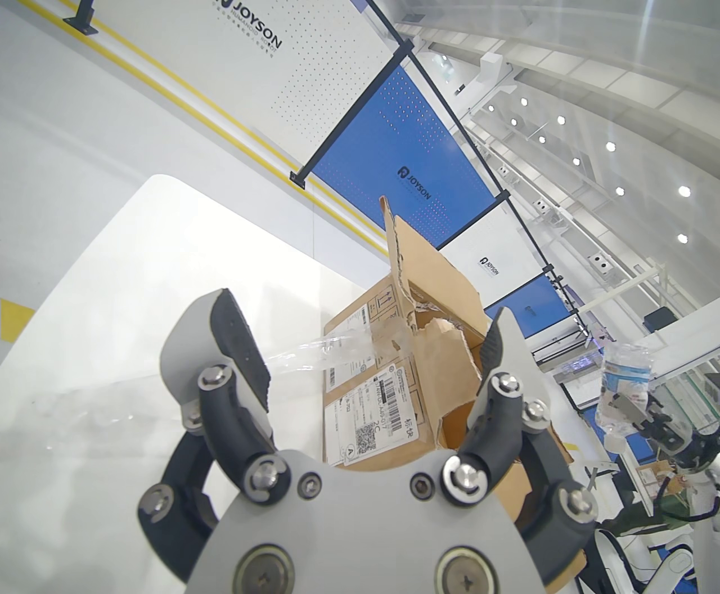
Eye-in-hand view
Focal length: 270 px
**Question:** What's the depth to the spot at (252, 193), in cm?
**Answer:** The spot at (252, 193) sits about 158 centimetres away.

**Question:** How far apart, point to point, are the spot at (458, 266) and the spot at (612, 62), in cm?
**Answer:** It's about 576 centimetres.

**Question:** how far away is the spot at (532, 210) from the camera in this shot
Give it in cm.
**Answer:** Maybe 609 centimetres.

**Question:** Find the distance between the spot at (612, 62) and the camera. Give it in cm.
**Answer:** It's roughly 450 centimetres from the lens.

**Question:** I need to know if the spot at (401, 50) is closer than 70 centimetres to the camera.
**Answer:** no

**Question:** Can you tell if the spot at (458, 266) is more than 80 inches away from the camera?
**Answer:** yes

